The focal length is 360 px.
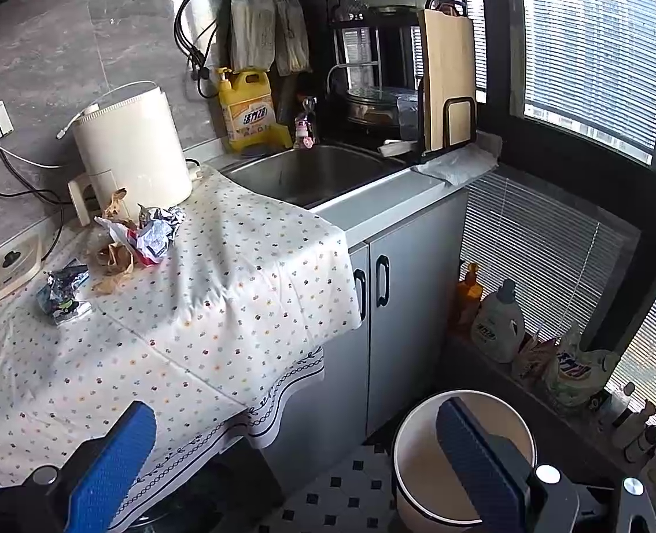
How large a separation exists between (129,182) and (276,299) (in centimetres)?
38.7

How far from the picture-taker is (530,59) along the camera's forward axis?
60.7cm

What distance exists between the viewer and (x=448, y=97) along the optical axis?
0.654m

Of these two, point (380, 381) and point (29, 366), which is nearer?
point (29, 366)

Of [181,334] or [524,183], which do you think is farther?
[524,183]

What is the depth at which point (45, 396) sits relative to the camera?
0.324 metres

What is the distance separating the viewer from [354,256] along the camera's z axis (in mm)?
615

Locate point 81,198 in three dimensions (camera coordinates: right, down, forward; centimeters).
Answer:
(-52.3, -16.1, 62.5)

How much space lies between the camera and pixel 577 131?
0.614 metres

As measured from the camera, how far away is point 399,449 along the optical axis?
513 millimetres

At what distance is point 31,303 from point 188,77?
67.2 cm

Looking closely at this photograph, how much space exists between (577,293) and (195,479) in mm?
1022

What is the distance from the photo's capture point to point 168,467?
49.6 cm

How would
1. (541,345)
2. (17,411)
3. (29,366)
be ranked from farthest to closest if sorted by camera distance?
(541,345), (29,366), (17,411)

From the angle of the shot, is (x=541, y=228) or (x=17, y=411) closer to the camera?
(x=17, y=411)

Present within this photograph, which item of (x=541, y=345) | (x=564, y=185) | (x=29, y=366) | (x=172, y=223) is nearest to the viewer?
(x=29, y=366)

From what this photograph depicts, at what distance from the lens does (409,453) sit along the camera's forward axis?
577 mm

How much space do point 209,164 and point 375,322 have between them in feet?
1.923

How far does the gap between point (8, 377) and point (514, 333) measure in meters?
1.138

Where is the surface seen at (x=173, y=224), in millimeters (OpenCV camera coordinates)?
(-253, -73, 546)

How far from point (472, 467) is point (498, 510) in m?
0.018

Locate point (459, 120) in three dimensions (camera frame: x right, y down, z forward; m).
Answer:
(0.293, -0.324, 0.704)

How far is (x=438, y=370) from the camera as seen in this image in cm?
116.0
